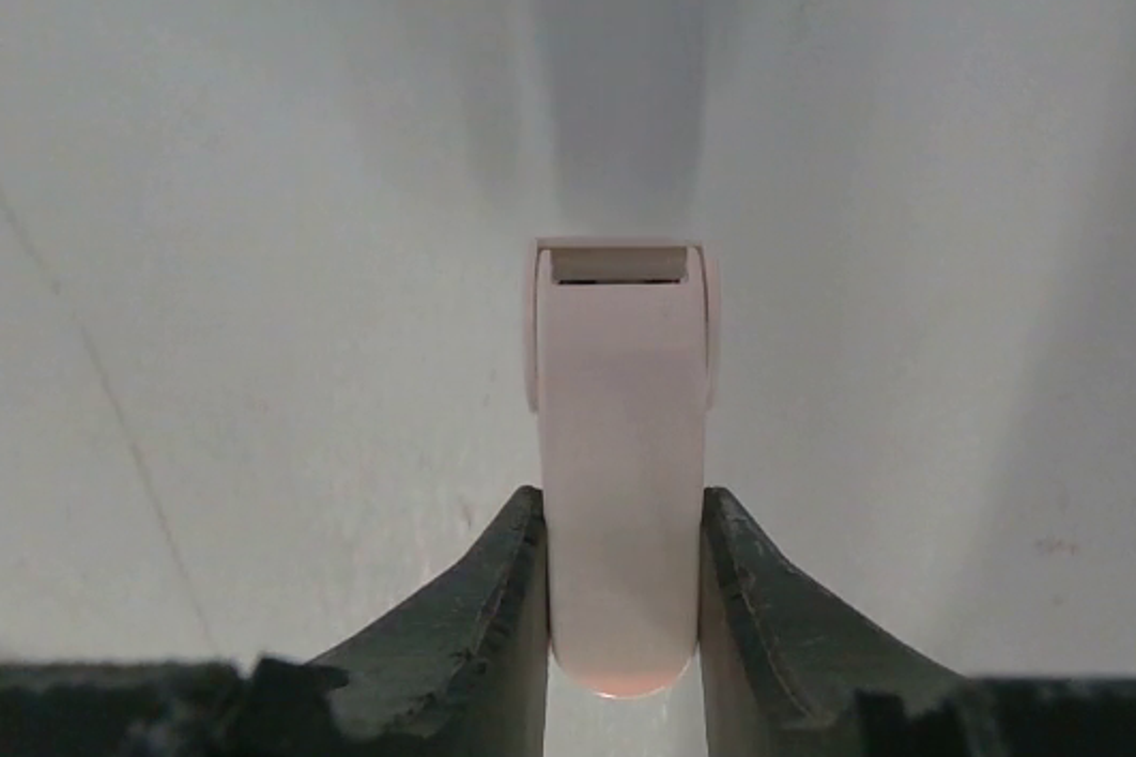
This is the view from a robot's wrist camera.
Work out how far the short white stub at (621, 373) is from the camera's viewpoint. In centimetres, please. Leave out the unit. 12.5
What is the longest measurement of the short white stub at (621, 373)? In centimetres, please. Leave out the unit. 6.7
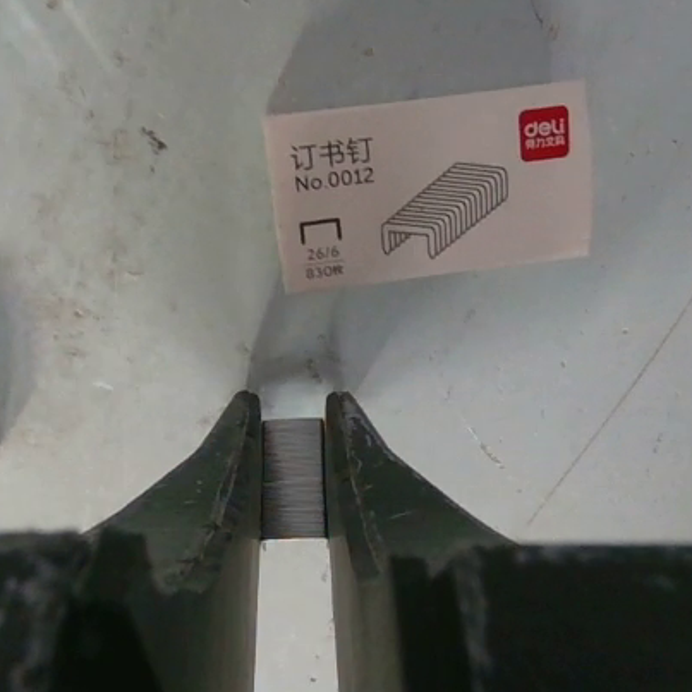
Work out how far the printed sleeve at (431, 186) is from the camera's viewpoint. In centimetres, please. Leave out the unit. 12.3
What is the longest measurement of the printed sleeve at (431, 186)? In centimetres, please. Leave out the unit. 5.4
